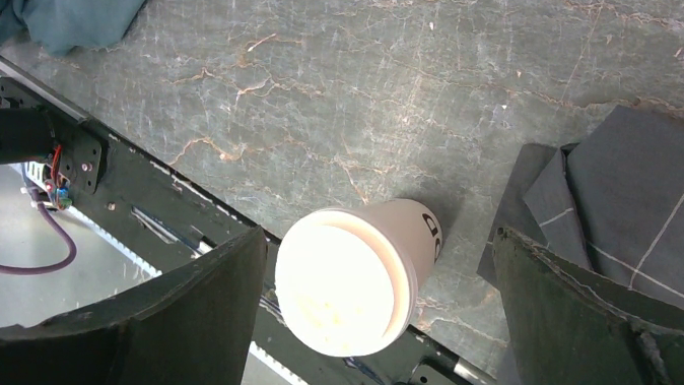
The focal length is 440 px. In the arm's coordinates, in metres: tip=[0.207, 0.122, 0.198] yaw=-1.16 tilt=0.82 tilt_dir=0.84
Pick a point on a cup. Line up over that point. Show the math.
Cup: pixel (357, 254)
Going straight down, the gripper lands at: (488, 173)
Gap right in the image ≈ -0.046 m
Gap up in the image ≈ -0.033 m
Image right, in the arm's axes = (cos(yaw), sin(yaw)) = (cos(-1.16), sin(-1.16)) = (0.399, -0.917)
Image up, in the arm's axes = (-sin(yaw), cos(yaw)) = (0.917, 0.399)
Move = gap right × image right + gap up × image up = -0.046 × (0.399, -0.917) + (-0.033) × (0.917, 0.399) = (-0.049, 0.029) m
New position = tip + move = (0.207, 0.122) + (-0.049, 0.029) = (0.158, 0.151) m
Distance to move = √((-0.049)² + 0.029²) = 0.057 m
Already lined up (within 0.02 m)? 0.057 ≥ 0.02, so no
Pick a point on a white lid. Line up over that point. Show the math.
White lid: pixel (333, 282)
Going straight down, the gripper lands at: (488, 173)
Gap right in the image ≈ -0.063 m
Gap up in the image ≈ -0.053 m
Image right, in the arm's axes = (cos(yaw), sin(yaw)) = (cos(-1.16), sin(-1.16)) = (0.399, -0.917)
Image up, in the arm's axes = (-sin(yaw), cos(yaw)) = (0.917, 0.399)
Move = gap right × image right + gap up × image up = -0.063 × (0.399, -0.917) + (-0.053) × (0.917, 0.399) = (-0.074, 0.037) m
New position = tip + move = (0.207, 0.122) + (-0.074, 0.037) = (0.133, 0.159) m
Distance to move = √((-0.074)² + 0.037²) = 0.083 m
Already lined up (within 0.02 m)? 0.083 ≥ 0.02, so no
